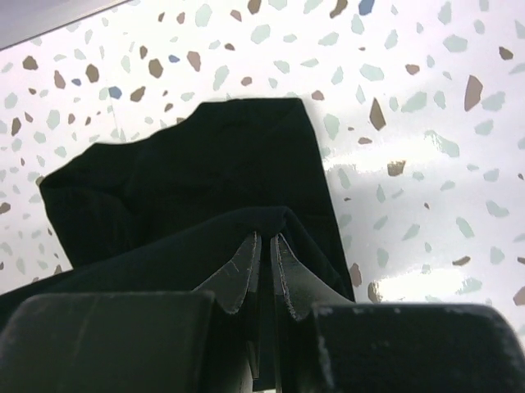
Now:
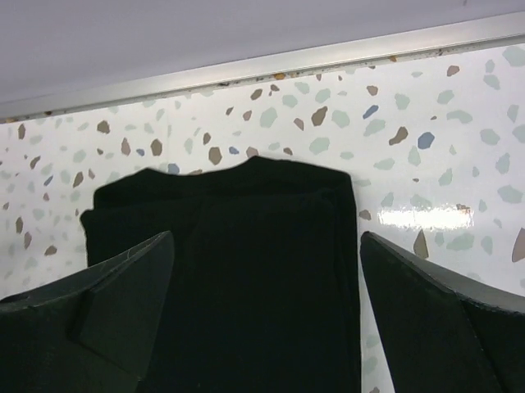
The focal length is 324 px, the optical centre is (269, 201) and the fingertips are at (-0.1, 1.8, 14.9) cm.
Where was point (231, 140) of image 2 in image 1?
[169, 48]
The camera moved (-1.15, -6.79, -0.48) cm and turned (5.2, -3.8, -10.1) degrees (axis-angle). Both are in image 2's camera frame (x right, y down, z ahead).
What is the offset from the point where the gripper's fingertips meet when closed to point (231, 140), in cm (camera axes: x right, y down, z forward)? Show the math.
In image 1: (169, 48)
Lens distortion: small
With the camera's turn undone = (169, 48) rotated by (-5.2, 3.8, 10.1) degrees = (220, 72)
Shift in y = 72 - 140 = -68 px
Pixels from centre = 72 - 201 = -129 px
Depth = (focal length * move down - pixels from centre * move ahead) / shift = (324 * (-6.79) - (-129) * (-0.48)) / (-68) = (-2199.96 - 61.92) / (-68) = -2261.88 / (-68) = 33.3 cm
Right of the camera = (x - centre x) * depth / focal length = (231 - 269) * 33.3 / 324 = -3.9 cm
Down from the camera = (y - centre y) * depth / focal length = (140 - 201) * 33.3 / 324 = -6.3 cm
From the fingertips = (right, down, depth) - fingertips = (-3.9, -6.3, 33.3) - (-0.1, 1.8, 14.9) = (-3.8, -8.1, 18.4) cm
Between the fingers? no
